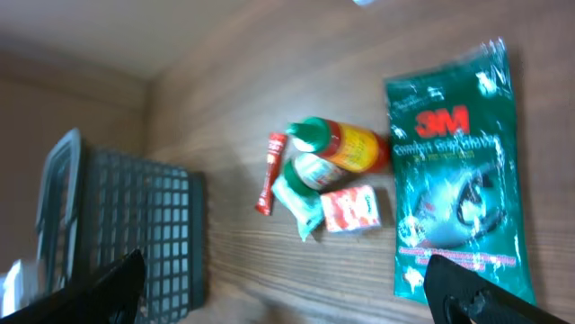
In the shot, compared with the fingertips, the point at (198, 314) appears lower.
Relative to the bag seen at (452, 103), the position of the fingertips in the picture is lower.
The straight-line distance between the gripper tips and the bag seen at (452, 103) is 0.341 metres.
